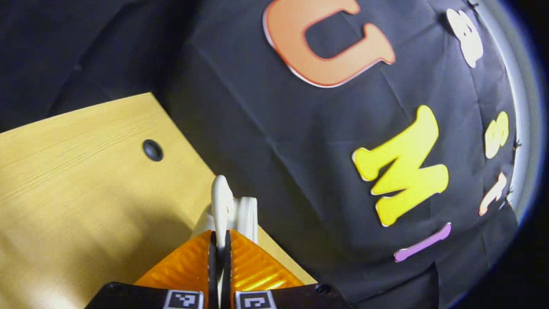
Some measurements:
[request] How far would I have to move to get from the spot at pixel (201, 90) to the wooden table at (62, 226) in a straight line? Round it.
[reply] 16 inches
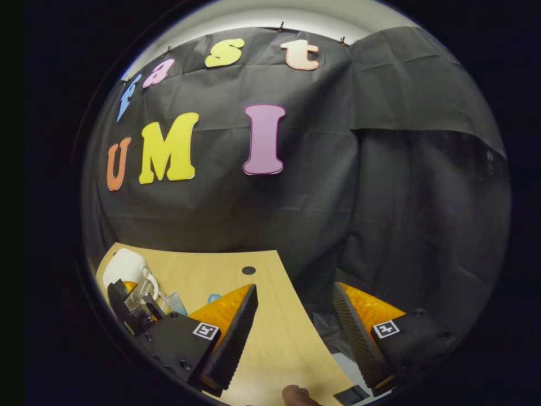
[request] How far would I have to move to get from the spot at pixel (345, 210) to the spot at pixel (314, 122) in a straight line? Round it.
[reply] 21 inches
